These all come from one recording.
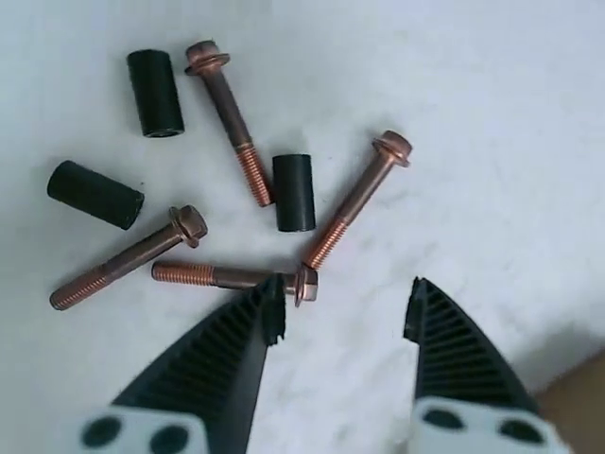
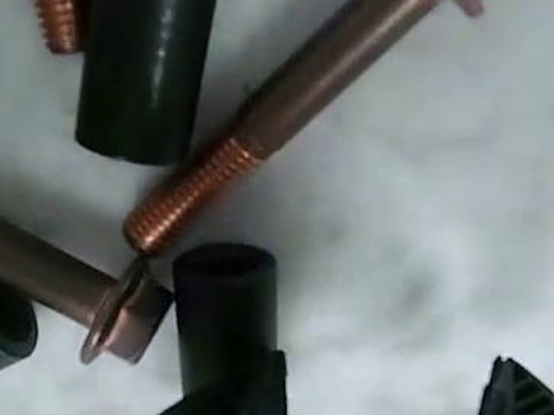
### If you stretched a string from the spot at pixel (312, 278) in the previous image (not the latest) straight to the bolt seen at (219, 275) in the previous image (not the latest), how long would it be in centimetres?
4.2 cm

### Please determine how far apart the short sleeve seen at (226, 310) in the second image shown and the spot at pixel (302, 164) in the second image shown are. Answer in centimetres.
2.9 cm

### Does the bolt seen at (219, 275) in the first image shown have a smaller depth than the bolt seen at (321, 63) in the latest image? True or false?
false

